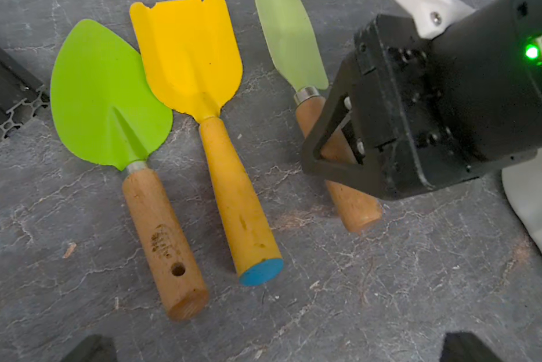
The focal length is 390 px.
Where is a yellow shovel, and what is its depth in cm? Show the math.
Position in the image: (184, 31)
Edges: (175, 0), (251, 285)
Size in the image = √((251 - 175)² + (285 - 0)²) = 295 px
Actual size ≈ 19.9 cm
Depth = focal length · actual size / size in the image = 390 · 19.9 / 295 = 26.3 cm
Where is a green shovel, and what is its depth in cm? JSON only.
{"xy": [111, 118], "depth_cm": 25.6}
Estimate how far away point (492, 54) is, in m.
0.14
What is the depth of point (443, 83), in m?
0.15
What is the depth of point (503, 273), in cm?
26.0
